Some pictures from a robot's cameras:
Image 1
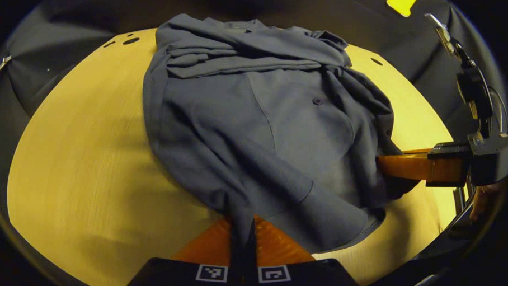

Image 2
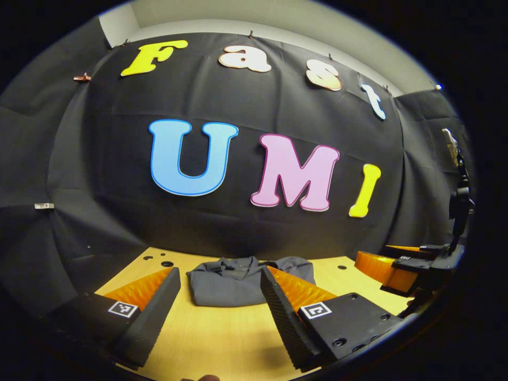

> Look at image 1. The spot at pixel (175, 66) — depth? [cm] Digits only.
23.9
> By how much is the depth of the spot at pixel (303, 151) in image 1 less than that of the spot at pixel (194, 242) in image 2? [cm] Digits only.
48.1
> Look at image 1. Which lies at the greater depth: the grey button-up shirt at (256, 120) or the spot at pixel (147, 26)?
spot at pixel (147, 26)
